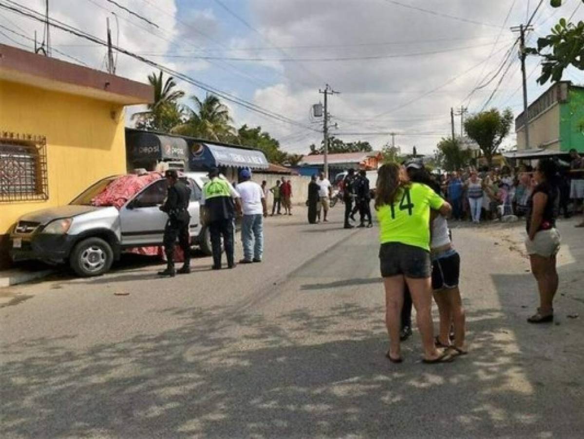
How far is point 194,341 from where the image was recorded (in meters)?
5.82

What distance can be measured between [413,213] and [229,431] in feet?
7.15

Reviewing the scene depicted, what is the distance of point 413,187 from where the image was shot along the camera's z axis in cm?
490

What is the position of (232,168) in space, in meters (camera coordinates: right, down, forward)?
(-2.55, -2.21, 26.47)

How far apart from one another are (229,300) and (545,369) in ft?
13.3

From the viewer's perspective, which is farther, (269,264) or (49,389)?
(269,264)

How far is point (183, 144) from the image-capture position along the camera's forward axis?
66.9 ft

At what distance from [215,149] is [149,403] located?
63.1 ft

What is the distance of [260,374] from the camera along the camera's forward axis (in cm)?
479

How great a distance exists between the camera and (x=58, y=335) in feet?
20.5

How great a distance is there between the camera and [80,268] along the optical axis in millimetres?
9938

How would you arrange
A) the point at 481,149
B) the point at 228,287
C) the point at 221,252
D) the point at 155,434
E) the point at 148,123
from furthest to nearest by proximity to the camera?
1. the point at 481,149
2. the point at 148,123
3. the point at 221,252
4. the point at 228,287
5. the point at 155,434

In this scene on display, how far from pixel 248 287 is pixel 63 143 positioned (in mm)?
5787

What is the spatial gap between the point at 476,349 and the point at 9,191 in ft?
28.9

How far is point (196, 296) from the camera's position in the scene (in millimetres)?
8055

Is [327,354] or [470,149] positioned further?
[470,149]

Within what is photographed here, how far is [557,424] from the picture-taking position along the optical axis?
3760mm

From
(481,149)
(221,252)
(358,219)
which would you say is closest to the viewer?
(221,252)

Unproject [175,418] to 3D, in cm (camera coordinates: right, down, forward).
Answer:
(-75, 127, 395)

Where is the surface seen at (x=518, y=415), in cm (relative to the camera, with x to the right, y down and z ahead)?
(143, 124, 388)

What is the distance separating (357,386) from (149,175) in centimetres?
790

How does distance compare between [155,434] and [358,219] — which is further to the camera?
[358,219]

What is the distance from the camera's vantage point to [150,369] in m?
4.98
